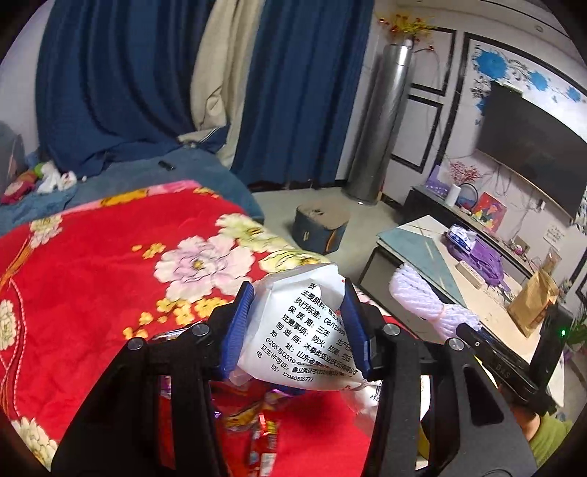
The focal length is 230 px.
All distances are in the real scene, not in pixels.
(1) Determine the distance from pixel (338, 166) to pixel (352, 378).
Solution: ~2.51 m
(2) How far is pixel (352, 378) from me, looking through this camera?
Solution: ~0.09 m
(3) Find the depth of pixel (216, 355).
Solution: ~0.06 m
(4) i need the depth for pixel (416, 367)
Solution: ~0.05 m
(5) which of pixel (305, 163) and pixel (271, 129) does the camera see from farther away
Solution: pixel (305, 163)
